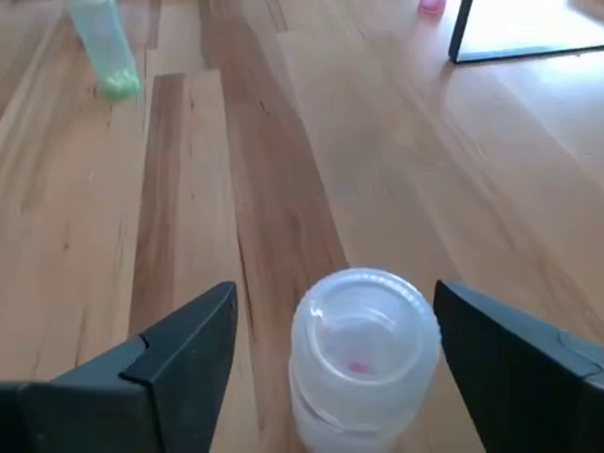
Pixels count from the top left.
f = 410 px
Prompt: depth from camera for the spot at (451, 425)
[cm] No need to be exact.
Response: 13 centimeters

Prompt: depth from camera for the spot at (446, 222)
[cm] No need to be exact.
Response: 18 centimeters

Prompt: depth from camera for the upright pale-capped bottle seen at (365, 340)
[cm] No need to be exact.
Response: 9 centimeters

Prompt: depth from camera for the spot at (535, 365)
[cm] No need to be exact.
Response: 7 centimeters

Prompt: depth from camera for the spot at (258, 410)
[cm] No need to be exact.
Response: 13 centimeters

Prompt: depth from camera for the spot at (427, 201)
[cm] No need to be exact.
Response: 19 centimeters

